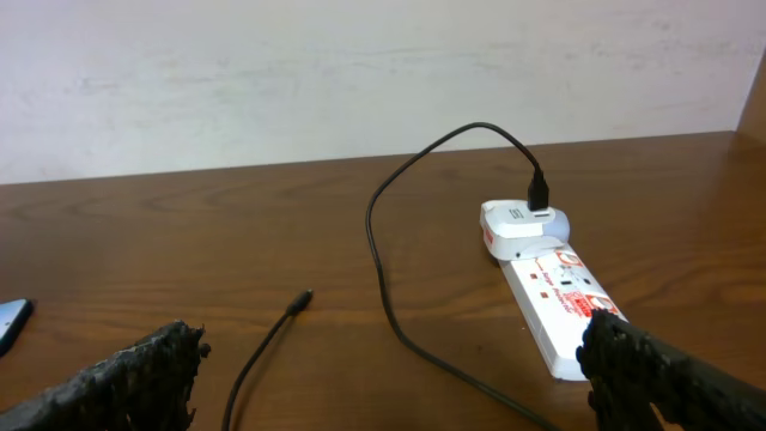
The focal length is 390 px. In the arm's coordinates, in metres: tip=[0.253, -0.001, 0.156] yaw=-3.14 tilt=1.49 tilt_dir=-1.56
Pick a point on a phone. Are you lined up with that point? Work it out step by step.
Phone: pixel (19, 304)
Going straight down, the gripper lands: below the image
Gap right in the image ≈ -0.350 m
Gap up in the image ≈ 0.204 m
Image right, in the arm's axes = (cos(yaw), sin(yaw)) = (cos(-3.14), sin(-3.14)) = (-1.000, -0.002)
Image up, in the arm's axes = (-sin(yaw), cos(yaw)) = (0.002, -1.000)
Move = gap right * image right + gap up * image up = -0.350 * (-1.000, -0.002) + 0.204 * (0.002, -1.000) = (0.350, -0.203) m
New position = tip + move = (0.253, -0.001) + (0.350, -0.203) = (0.603, -0.204) m
Length of the move = sqrt(0.350^2 + (-0.203)^2) = 0.405 m
Lined up (within 0.02 m)? 0.405 >= 0.02, so no
